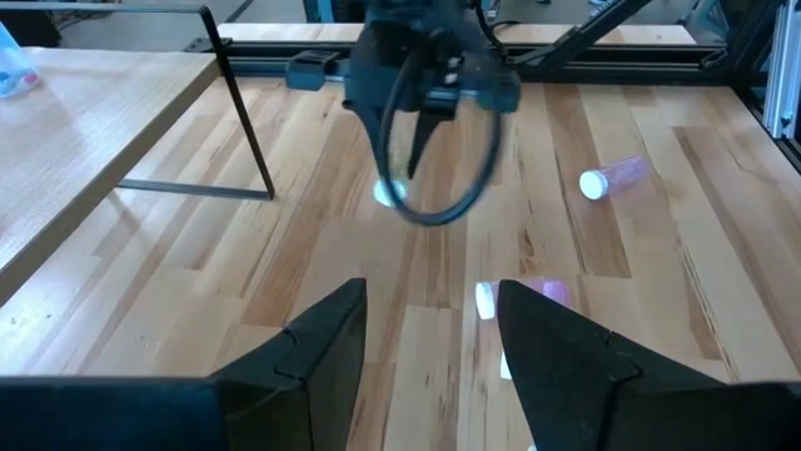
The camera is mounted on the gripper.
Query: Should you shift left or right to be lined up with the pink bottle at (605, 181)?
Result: To bring the tool in line with the pink bottle at (605, 181), nudge it right.
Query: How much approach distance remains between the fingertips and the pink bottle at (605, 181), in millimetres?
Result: The forward offset of the pink bottle at (605, 181) from the gripper's fingertips along the tool axis is 259 millimetres.
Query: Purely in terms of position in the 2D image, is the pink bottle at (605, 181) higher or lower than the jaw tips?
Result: In the 2D image, the pink bottle at (605, 181) appears higher than the jaw tips.
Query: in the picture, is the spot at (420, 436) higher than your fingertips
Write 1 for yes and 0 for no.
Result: 0.
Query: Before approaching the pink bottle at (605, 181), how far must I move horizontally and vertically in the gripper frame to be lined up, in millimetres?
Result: The in-plane displacement from the gripper axis to the pink bottle at (605, 181) amounts to 170 millimetres to the right and 28 millimetres down.
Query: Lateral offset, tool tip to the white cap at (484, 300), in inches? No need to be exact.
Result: Lining my fingers up with the white cap at (484, 300) takes a sideways move of 2 inches to the right.
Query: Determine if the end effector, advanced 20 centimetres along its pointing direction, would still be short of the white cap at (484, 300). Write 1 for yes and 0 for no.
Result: 0
